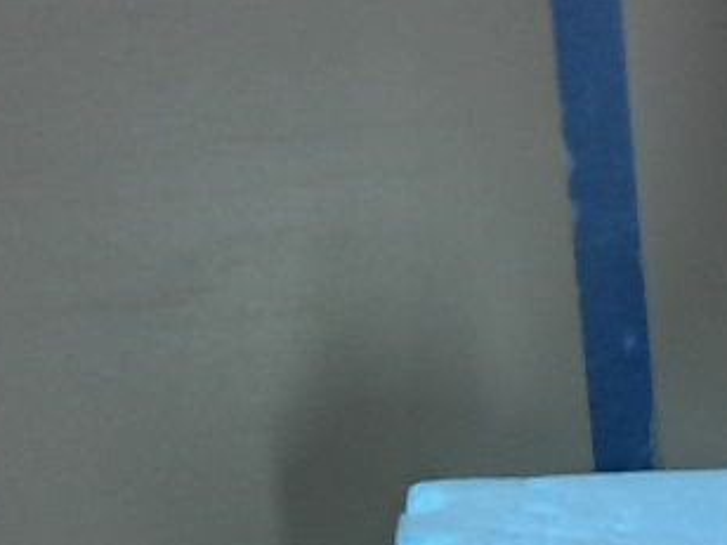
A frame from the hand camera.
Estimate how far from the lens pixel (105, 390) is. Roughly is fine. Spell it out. Seventeen centimetres.
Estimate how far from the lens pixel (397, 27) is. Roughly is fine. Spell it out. Sixteen centimetres.
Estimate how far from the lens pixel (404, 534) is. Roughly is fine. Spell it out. Fourteen centimetres.
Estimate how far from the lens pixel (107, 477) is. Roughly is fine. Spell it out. Seventeen centimetres.
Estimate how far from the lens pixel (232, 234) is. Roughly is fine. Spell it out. Seventeen centimetres.
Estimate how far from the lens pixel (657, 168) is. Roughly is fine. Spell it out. Sixteen centimetres.
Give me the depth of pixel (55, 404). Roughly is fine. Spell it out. Seventeen centimetres.
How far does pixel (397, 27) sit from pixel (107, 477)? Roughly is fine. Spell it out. Eight centimetres.
